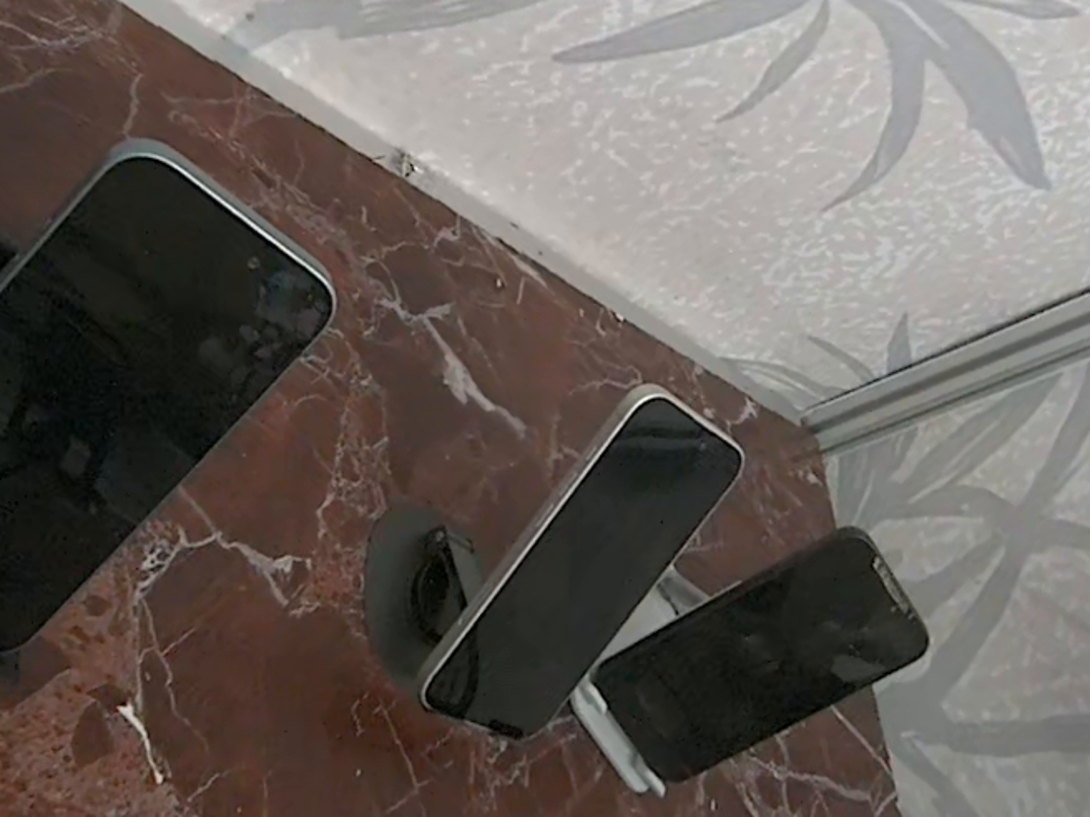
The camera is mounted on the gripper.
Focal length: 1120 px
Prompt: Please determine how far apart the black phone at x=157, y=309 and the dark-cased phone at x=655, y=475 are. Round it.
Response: about 0.22 meters

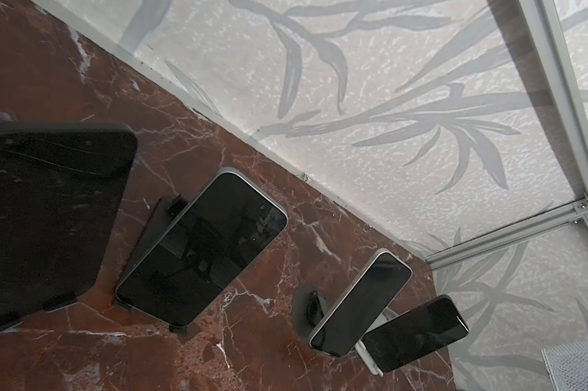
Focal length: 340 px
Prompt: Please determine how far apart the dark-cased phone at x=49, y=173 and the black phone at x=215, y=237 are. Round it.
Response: about 0.12 meters

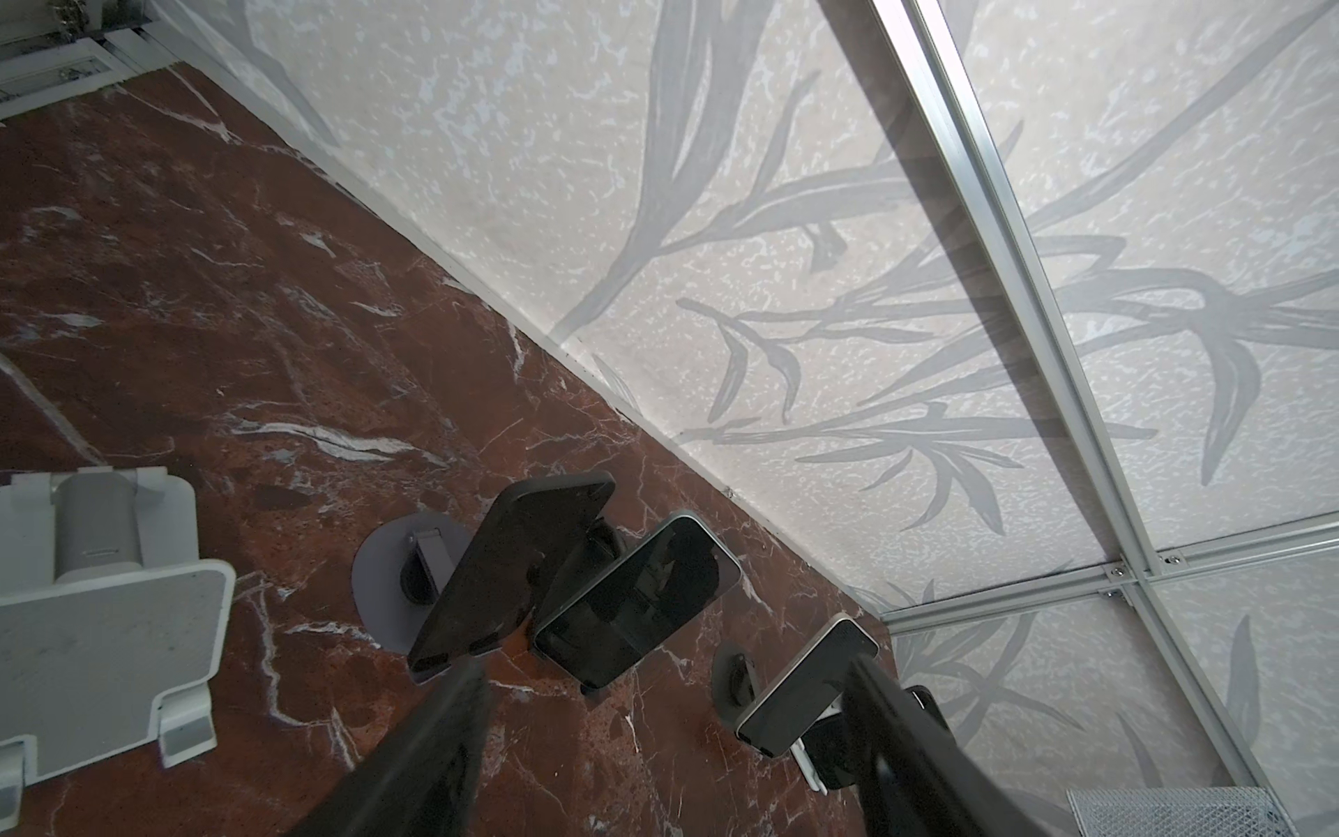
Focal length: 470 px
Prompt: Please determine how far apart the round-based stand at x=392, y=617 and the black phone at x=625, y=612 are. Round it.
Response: about 0.15 meters

